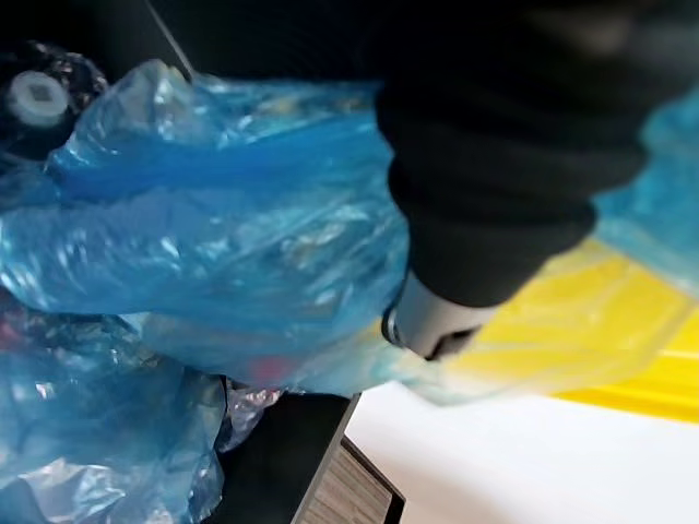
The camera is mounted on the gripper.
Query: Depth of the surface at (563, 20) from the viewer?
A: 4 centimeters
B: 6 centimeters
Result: A
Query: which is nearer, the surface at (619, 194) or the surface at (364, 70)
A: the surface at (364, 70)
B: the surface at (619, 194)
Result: A
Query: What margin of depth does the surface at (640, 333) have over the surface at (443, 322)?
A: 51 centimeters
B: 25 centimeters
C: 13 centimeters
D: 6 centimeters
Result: D
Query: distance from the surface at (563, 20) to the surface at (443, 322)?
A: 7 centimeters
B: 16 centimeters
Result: A
